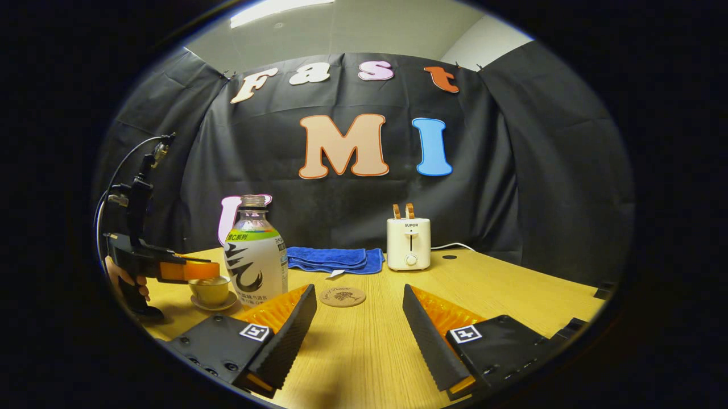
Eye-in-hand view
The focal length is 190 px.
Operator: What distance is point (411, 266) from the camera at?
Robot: 49.4 cm
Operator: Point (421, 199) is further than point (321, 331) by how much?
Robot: 54.5 cm
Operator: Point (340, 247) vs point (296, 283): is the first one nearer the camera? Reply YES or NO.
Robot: NO
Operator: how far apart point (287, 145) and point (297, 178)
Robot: 18.3 cm
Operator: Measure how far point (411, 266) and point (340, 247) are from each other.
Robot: 38.1 cm
